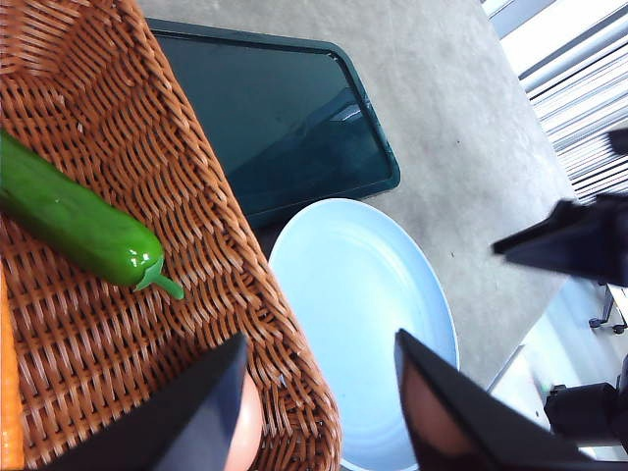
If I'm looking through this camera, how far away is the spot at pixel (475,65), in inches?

30in

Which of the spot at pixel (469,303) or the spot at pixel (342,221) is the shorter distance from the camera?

the spot at pixel (342,221)

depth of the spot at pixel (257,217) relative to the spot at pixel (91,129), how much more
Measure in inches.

3in

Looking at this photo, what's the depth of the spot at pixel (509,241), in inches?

12in

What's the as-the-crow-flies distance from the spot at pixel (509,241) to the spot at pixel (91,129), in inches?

11in

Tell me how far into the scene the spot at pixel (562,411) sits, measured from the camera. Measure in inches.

19in

